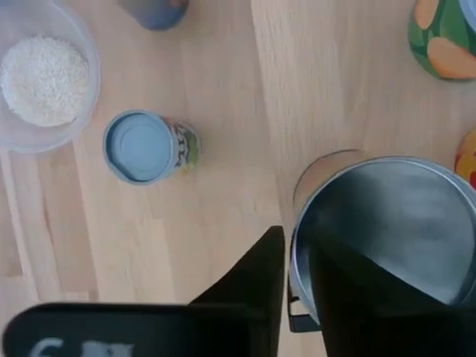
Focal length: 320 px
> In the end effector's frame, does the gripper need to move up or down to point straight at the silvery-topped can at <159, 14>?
up
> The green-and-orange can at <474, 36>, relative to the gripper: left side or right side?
right
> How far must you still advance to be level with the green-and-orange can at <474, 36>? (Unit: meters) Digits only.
0.057
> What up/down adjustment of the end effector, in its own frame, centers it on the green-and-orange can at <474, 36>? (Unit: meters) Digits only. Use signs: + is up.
0.068
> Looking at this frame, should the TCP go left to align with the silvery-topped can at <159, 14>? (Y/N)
Y.
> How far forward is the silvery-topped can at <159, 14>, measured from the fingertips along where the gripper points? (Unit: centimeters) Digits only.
25.3
